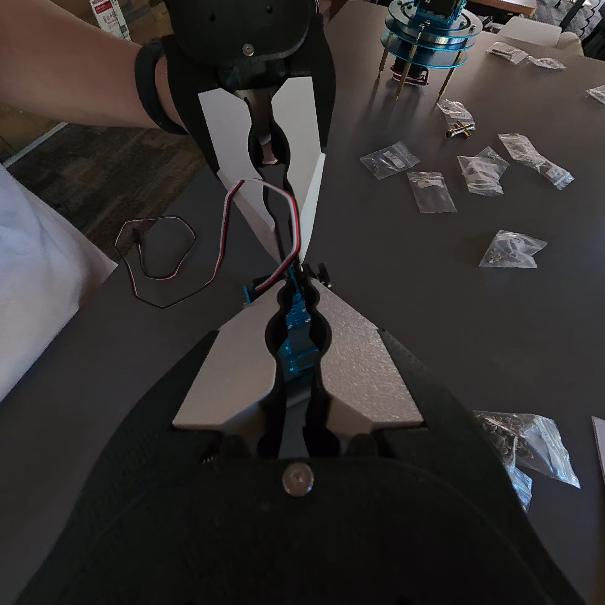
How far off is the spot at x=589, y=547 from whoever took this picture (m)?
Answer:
0.153 m, roughly.
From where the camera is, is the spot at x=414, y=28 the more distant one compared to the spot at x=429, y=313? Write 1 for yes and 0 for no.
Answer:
1
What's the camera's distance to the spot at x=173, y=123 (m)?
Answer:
Maybe 0.227 m.
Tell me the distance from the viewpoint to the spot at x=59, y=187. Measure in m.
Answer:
Around 1.535 m.
